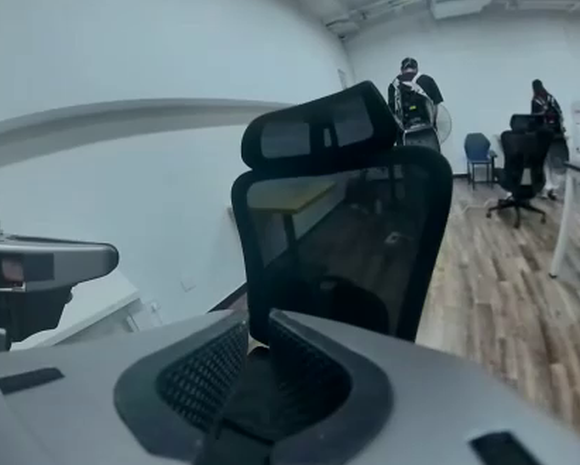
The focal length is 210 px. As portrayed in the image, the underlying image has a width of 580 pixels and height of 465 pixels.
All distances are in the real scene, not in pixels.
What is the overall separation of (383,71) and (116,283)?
4.64 meters

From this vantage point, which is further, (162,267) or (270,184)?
(162,267)

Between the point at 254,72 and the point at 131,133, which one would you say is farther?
the point at 254,72

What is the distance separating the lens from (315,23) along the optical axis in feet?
7.70

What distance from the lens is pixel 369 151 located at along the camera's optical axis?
0.40 meters

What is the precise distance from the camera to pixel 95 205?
769 mm

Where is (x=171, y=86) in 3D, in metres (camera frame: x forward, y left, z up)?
(0.910, 0.647, 0.816)

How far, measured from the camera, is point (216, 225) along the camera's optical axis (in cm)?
141.2

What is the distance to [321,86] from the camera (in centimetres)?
239.6

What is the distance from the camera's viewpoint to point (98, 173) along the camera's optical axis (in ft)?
2.50

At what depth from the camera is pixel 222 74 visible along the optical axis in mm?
1188

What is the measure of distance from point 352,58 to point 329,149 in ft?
14.40

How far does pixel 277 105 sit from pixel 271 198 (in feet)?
5.37

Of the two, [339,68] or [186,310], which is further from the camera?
[339,68]

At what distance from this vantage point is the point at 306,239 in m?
0.51

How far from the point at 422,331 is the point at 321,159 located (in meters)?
1.15

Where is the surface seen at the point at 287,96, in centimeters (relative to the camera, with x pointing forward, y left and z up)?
(182.0, -0.5, 130.3)

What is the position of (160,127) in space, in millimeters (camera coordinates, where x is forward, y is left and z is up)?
(1007, 751, 610)

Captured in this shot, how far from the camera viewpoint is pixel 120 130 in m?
0.82

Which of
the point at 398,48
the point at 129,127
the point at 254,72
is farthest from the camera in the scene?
the point at 398,48

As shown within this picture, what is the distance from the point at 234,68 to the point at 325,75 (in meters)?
1.83

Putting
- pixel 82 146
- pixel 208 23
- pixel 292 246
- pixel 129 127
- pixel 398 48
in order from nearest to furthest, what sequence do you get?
pixel 292 246 < pixel 82 146 < pixel 129 127 < pixel 208 23 < pixel 398 48

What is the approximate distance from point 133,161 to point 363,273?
1.18 meters
